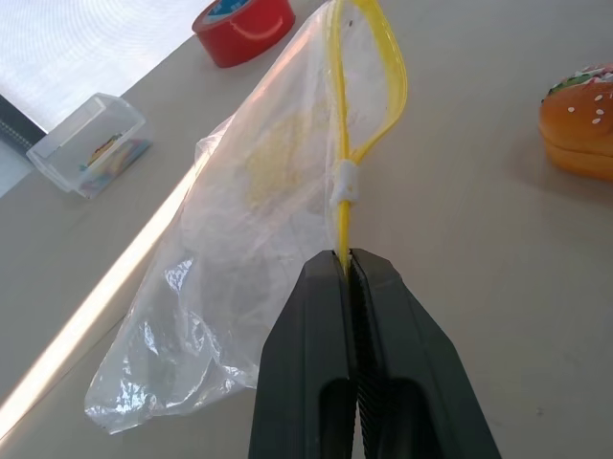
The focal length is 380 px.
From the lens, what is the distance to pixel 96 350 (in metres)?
0.242

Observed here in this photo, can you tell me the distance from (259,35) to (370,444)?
0.436m

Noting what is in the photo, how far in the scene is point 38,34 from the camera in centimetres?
66.3

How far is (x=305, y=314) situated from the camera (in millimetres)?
70

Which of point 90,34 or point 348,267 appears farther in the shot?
point 90,34

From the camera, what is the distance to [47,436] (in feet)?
0.698

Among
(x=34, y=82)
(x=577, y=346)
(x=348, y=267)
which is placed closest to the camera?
(x=348, y=267)

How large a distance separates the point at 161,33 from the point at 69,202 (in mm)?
508

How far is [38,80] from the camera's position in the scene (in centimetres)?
68.9

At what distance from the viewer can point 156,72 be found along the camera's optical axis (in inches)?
22.96

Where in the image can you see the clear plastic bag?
[260,230]

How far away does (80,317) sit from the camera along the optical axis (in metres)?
0.273

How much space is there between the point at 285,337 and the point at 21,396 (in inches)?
10.86

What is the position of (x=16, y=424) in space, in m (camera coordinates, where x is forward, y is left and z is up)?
(0.234, 0.183, -0.120)

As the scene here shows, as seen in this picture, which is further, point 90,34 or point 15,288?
point 90,34

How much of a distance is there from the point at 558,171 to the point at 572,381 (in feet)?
0.302

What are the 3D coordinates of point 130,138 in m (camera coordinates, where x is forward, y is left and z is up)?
(0.394, 0.188, 0.101)

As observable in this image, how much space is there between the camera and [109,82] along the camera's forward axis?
0.752 metres
